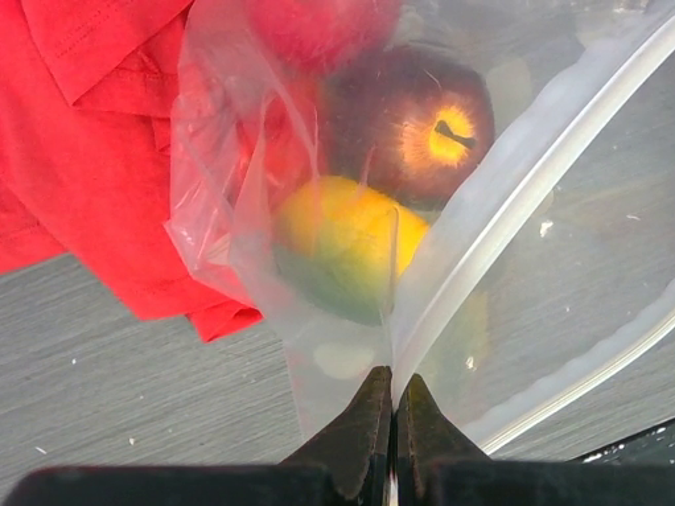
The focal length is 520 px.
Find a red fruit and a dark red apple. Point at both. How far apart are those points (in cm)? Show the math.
Red fruit: pixel (315, 36), depth ≈ 26.3 cm
Dark red apple: pixel (412, 111), depth ≈ 27.9 cm
Offset in the image plane ≈ 6.0 cm
Depth offset = 27.9 - 26.3 = 1.6 cm
Total distance = sqrt(offset in the image plane^2 + depth offset^2) = sqrt(6.0^2 + 1.6^2) = 6.2 cm
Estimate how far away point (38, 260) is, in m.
0.300
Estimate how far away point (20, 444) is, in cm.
33.6
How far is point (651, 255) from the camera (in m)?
0.370
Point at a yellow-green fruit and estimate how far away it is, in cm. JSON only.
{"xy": [348, 263], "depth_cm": 24.9}
